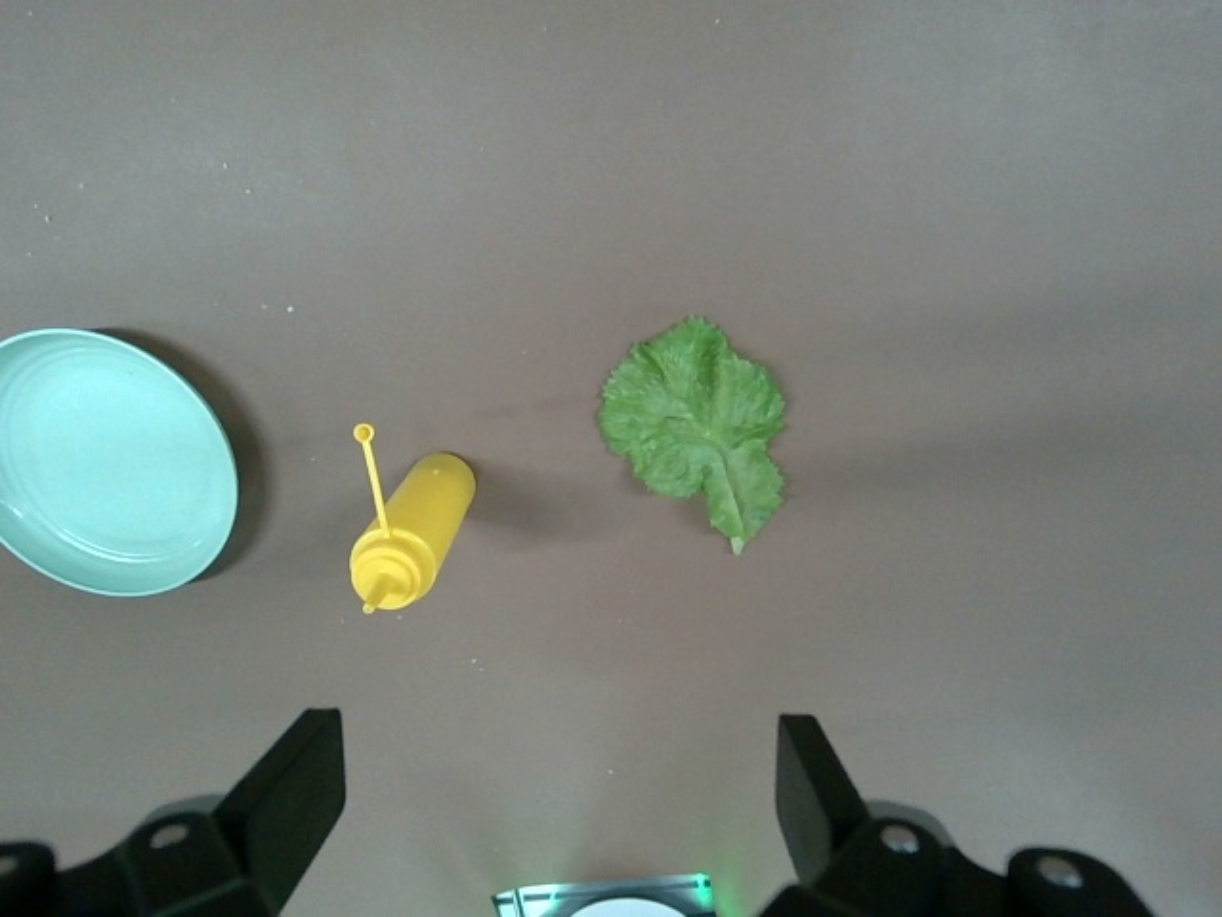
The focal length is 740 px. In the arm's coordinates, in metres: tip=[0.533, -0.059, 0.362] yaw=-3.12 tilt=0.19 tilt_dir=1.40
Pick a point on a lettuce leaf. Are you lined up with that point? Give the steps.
Lettuce leaf: pixel (694, 411)
Where the gripper would land: (612, 393)
Error right in the image: about 0.055 m
Error up in the image: about -0.011 m
Image right, in the arm's axes = (cos(yaw), sin(yaw)) = (cos(-3.12), sin(-3.12)) = (-1.000, -0.022)
Image up, in the arm's axes = (-sin(yaw), cos(yaw)) = (0.022, -1.000)
Move = error right * image right + error up * image up = 0.055 * (-1.000, -0.022) + (-0.011) * (0.022, -1.000) = (-0.055, 0.010) m
New position = tip + move = (0.533, -0.059) + (-0.055, 0.010) = (0.478, -0.049) m
Length of the move = sqrt((-0.055)^2 + 0.010^2) = 0.056 m
Lined up (within 0.02 m)? 0.056 >= 0.02, so no
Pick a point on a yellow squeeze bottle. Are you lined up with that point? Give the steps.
Yellow squeeze bottle: pixel (401, 553)
Where the gripper would land: (612, 393)
Error right in the image: about -0.109 m
Error up in the image: about -0.055 m
Image right, in the arm's axes = (cos(yaw), sin(yaw)) = (cos(-3.12), sin(-3.12)) = (-1.000, -0.022)
Image up, in the arm's axes = (-sin(yaw), cos(yaw)) = (0.022, -1.000)
Move = error right * image right + error up * image up = -0.109 * (-1.000, -0.022) + (-0.055) * (0.022, -1.000) = (0.108, 0.057) m
New position = tip + move = (0.533, -0.059) + (0.108, 0.057) = (0.641, -0.002) m
Length of the move = sqrt(0.108^2 + 0.057^2) = 0.122 m
Lined up (within 0.02 m)? 0.122 >= 0.02, so no
